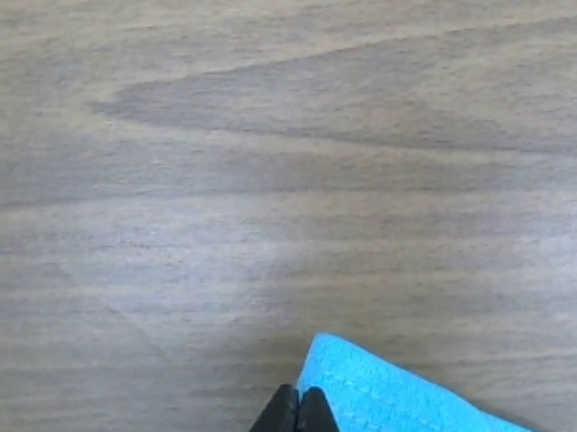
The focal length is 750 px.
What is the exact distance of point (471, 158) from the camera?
18.8 cm

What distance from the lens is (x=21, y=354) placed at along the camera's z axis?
19.2cm

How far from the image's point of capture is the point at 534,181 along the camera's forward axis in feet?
0.613

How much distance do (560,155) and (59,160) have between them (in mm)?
125

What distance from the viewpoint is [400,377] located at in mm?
186

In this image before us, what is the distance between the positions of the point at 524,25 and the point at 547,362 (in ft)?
0.278

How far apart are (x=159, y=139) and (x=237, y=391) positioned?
0.218 ft

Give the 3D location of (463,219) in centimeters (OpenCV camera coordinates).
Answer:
(4.4, 0.1, 18.7)

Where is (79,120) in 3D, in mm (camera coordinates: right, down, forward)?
(-52, -23, 193)

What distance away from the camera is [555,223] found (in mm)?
186

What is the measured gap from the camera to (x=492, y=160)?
187mm

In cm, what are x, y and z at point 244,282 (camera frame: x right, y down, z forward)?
(-1.1, 1.7, 19.0)

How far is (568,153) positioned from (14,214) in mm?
140

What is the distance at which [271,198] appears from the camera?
0.190 metres

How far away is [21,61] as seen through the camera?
19.4 cm

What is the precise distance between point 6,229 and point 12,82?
0.036 m

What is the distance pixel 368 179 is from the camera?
189mm

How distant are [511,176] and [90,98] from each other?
107mm
